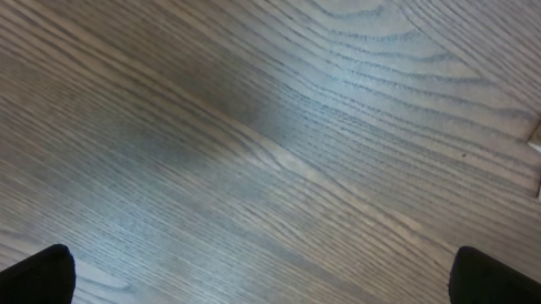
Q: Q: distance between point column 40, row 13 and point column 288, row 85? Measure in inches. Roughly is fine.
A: 7
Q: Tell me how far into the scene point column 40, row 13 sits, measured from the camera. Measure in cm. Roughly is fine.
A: 23
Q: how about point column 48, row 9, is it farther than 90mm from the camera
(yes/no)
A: Yes.
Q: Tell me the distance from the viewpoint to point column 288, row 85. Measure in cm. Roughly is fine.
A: 26
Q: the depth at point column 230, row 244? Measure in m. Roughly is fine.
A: 0.29
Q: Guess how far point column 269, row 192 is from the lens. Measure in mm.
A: 280
